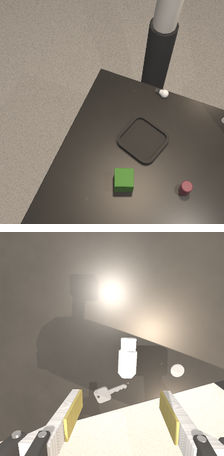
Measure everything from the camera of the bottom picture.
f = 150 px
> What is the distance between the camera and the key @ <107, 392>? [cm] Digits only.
21.5
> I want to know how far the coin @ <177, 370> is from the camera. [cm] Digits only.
20.4
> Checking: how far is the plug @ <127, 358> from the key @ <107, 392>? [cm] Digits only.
6.1
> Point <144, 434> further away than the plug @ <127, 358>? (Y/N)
Y
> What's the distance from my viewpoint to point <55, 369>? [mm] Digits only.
217
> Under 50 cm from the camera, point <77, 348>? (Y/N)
Y
